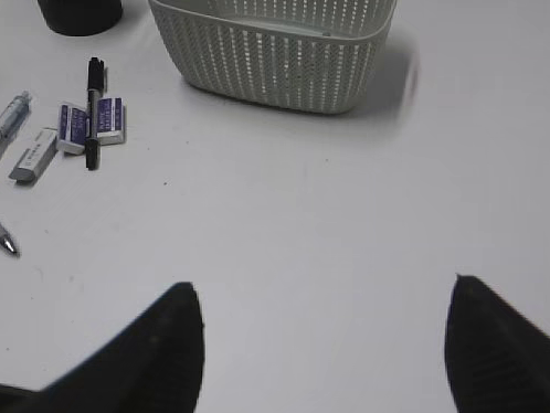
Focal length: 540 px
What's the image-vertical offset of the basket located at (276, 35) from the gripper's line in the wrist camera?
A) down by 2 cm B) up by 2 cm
B
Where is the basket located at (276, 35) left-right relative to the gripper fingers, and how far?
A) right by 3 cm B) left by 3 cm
B
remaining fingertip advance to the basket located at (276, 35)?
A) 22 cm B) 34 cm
B
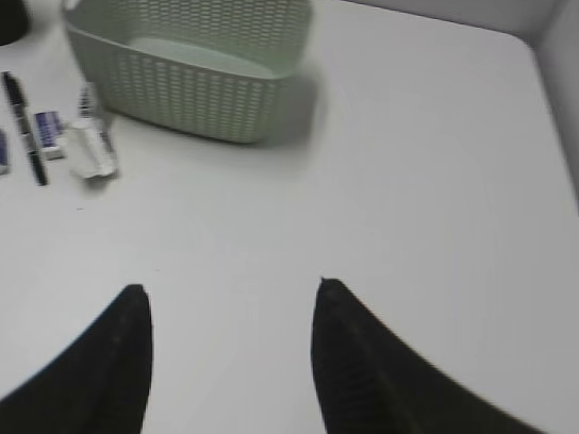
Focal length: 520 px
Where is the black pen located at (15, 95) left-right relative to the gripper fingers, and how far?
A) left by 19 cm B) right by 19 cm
A
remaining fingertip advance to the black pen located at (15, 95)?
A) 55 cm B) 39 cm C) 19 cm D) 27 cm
B
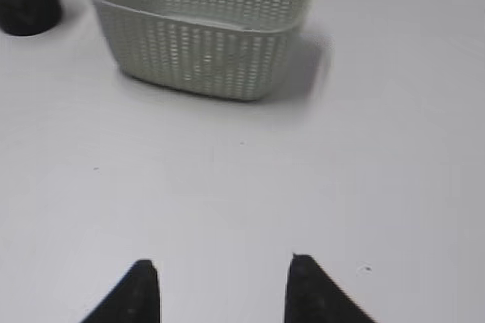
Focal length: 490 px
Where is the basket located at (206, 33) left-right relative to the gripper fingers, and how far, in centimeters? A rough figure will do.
left by 1 cm
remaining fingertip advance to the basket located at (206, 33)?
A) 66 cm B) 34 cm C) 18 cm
B
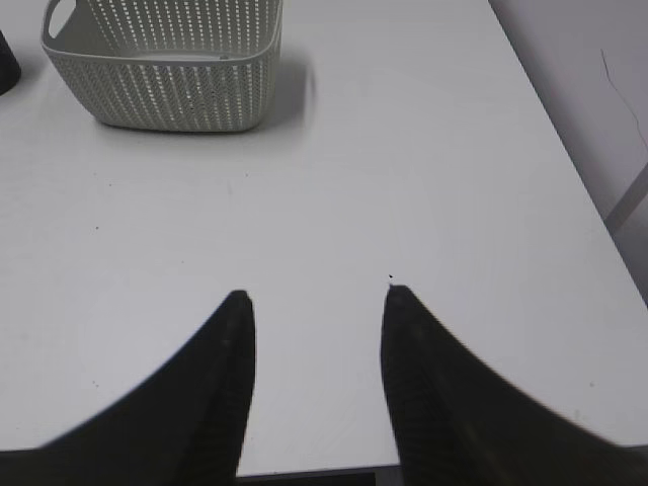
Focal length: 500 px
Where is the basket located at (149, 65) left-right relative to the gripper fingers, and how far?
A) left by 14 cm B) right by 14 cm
A
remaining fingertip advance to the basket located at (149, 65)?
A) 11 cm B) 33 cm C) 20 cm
B
